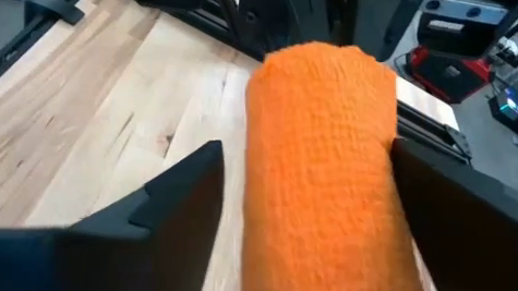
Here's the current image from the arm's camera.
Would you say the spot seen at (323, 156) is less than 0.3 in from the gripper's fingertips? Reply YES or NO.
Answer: NO
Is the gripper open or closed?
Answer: Open, with its fingers apart around an orange object.
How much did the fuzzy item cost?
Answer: Can't tell from the photo.
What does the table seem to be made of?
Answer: The table seems to be made of light wood.
